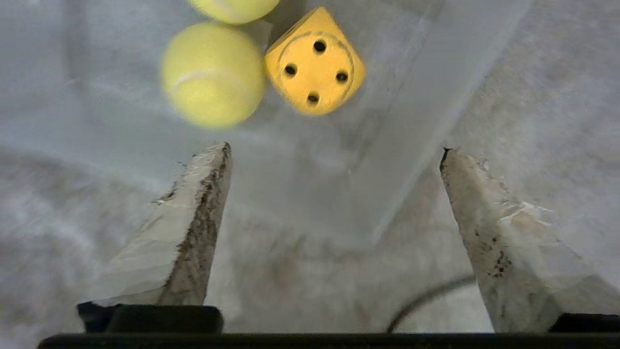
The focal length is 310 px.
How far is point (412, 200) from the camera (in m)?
0.303
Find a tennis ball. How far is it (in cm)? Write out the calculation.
Position in the image: (212, 75)
Endpoints: (162, 63), (265, 89)
Size in the image = sqrt((265 - 162)**2 + (89 - 63)**2) = 106 px
True size ~ 6.7 cm
Distance = focal length * true size / size in the image = 310 * 6.7 / 106 = 19.6 cm
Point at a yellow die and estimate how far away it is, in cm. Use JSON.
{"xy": [315, 63], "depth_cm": 18.9}
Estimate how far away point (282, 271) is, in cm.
35.5
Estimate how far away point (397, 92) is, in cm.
24.9
